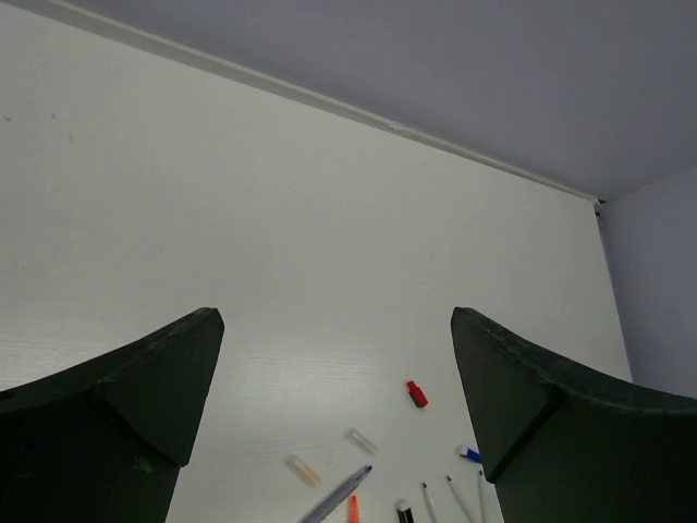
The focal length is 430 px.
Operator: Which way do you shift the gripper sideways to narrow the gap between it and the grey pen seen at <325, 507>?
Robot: left
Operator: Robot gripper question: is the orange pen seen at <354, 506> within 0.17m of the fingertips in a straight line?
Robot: no
